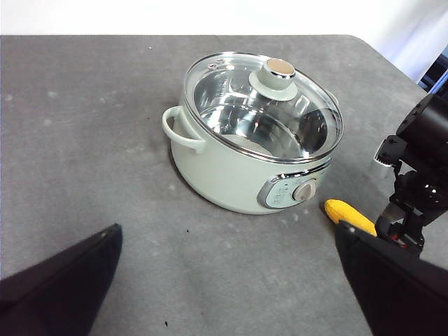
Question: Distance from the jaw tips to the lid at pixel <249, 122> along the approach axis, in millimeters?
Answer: 440mm

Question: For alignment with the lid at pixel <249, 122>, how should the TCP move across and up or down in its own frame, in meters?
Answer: right 0.036m, down 0.049m

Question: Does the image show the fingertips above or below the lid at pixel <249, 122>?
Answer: below

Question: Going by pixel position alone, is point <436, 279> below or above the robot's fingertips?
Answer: below

